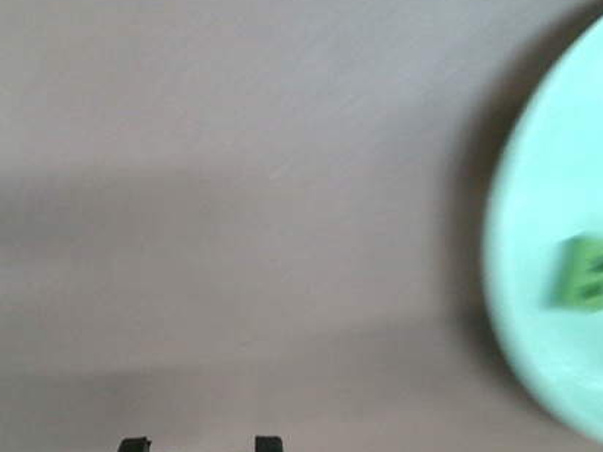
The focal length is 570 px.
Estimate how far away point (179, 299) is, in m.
0.237
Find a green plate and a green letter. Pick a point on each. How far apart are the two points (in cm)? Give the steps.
Green plate: pixel (593, 223), depth ≈ 23.5 cm
Green letter: pixel (596, 262), depth ≈ 23.3 cm
Difference across the image ≈ 1.7 cm
Depth difference = 23.5 − 23.3 = 0.2 cm
Total distance = √(difference across the image² + depth difference²) = √(1.7² + 0.2²) = 1.7 cm
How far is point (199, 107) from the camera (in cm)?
22.1
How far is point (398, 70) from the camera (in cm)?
22.1
